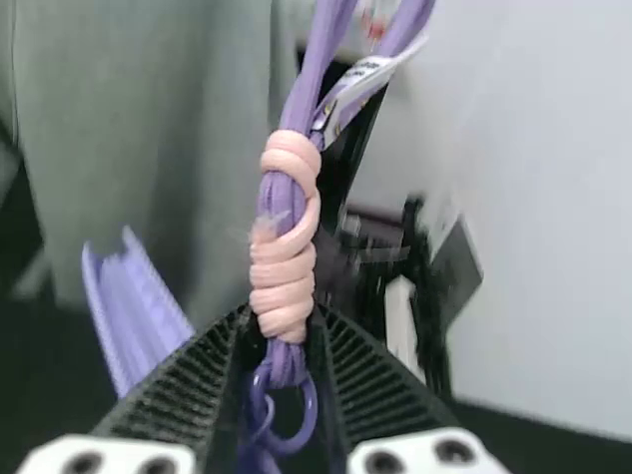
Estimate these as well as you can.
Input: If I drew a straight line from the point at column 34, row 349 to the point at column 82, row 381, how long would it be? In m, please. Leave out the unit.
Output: 0.048
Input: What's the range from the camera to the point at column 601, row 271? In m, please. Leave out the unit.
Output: 0.663
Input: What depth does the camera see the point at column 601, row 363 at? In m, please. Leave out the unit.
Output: 0.646
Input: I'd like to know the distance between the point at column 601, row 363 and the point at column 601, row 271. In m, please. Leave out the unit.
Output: 0.130
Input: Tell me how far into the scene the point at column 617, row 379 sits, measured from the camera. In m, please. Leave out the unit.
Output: 0.614
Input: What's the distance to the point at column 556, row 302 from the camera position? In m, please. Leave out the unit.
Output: 0.755
